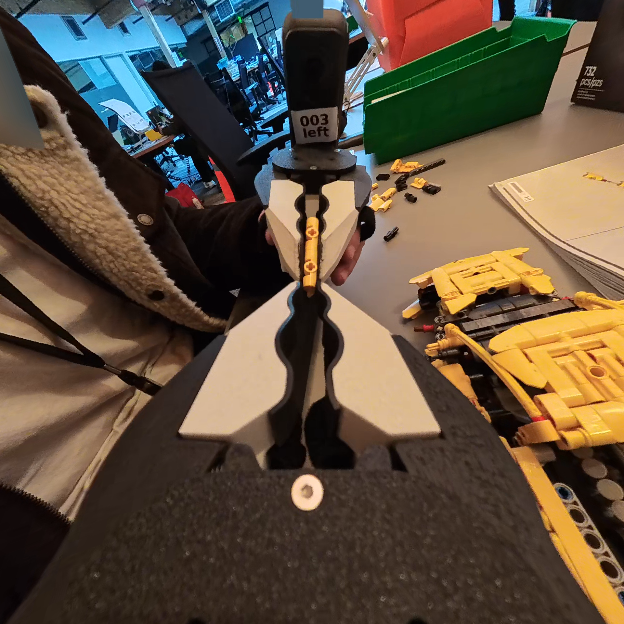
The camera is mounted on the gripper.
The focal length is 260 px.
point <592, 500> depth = 124 mm.
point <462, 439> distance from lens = 62 mm.
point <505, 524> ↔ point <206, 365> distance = 80 mm.
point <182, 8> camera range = 4922 mm.
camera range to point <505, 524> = 49 mm.
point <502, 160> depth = 376 mm.
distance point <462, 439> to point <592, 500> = 130 mm.
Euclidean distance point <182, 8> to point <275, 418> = 7897 mm.
